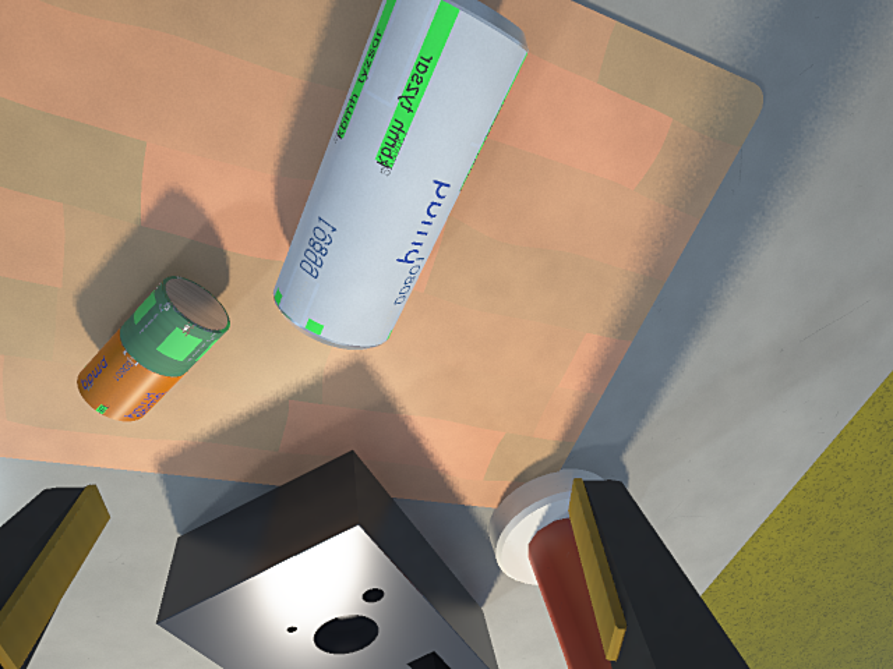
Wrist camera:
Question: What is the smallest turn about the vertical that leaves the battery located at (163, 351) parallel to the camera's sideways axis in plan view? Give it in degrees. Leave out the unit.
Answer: 43

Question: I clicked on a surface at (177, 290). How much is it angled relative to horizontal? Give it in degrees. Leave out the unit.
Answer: 90

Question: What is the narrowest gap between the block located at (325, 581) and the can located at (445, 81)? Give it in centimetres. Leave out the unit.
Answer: 9.2

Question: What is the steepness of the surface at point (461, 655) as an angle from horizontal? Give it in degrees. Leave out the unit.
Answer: 0

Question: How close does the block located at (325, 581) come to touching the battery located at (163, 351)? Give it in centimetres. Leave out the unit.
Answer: 8.9

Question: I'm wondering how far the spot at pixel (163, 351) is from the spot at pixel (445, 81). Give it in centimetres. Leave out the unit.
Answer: 15.5

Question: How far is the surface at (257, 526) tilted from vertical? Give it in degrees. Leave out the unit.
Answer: 0

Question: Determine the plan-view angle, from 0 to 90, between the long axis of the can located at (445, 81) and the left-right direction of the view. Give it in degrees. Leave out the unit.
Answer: 64

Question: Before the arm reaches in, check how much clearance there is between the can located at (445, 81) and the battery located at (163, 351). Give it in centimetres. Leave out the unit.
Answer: 2.8

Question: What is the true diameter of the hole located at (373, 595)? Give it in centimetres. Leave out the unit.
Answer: 1.2

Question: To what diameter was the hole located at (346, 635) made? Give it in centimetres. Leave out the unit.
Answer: 3.7

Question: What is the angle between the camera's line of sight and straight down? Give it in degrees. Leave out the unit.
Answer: 33

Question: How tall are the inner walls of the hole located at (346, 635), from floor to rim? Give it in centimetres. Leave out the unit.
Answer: 1.4

